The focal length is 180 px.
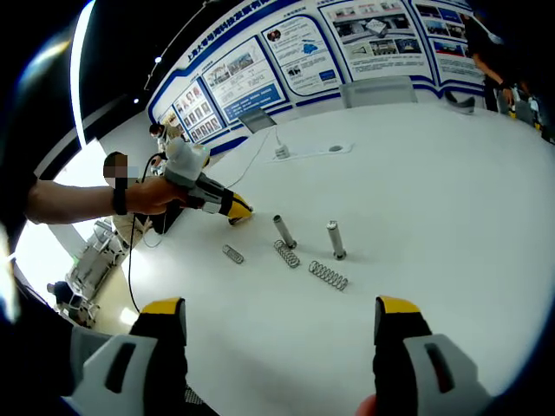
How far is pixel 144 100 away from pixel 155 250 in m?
4.798

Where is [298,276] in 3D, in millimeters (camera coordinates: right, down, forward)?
(22, 78, 223)

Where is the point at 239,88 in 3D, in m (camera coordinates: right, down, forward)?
(-0.589, -1.786, 2.093)

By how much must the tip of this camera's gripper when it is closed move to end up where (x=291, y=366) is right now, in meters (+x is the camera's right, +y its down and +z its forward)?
(0.006, 0.090, 0.010)

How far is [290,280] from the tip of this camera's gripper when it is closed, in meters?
0.099

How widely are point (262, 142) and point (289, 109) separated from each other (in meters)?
1.610

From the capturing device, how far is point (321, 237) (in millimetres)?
258

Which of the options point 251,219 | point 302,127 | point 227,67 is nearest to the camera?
point 251,219

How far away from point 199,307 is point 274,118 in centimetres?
251.7

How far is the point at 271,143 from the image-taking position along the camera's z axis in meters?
0.760

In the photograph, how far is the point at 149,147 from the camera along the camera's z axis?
3.355 m

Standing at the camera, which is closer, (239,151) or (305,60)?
(239,151)

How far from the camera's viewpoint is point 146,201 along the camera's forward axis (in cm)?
24.8

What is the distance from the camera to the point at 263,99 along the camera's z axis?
2.108m

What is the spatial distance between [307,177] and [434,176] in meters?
0.277

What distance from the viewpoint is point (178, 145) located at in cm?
23.1

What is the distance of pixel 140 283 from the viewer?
1.166ft

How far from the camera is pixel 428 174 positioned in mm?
249

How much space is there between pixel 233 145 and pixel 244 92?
1010mm

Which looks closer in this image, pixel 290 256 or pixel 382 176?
pixel 290 256

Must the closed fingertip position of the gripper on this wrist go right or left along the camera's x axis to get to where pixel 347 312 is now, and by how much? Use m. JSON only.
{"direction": "right", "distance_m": 0.064}

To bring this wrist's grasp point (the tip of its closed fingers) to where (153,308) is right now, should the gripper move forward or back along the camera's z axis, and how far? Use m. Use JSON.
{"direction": "back", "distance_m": 0.054}

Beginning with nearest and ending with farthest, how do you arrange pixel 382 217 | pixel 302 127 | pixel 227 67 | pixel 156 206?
pixel 382 217
pixel 156 206
pixel 302 127
pixel 227 67

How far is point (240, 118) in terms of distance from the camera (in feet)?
5.771

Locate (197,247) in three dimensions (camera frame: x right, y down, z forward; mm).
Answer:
(-187, 73, 371)

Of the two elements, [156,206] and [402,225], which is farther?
[156,206]

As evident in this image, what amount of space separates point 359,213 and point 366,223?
2.4 centimetres
